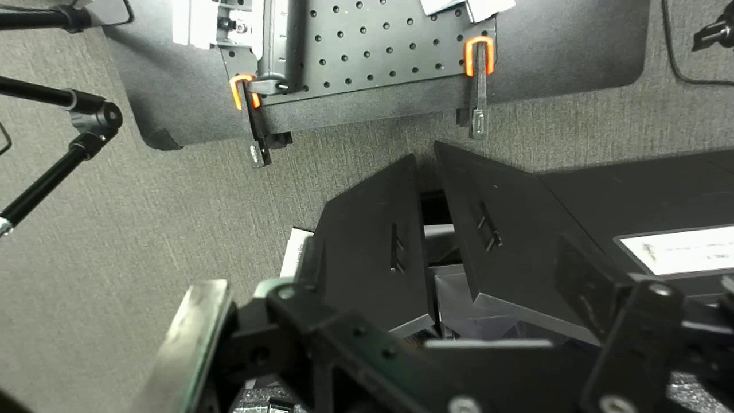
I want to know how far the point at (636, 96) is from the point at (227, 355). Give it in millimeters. It's about 1236 mm.
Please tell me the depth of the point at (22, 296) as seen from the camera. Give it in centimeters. 161.7 cm or so.
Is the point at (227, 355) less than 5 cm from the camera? nope
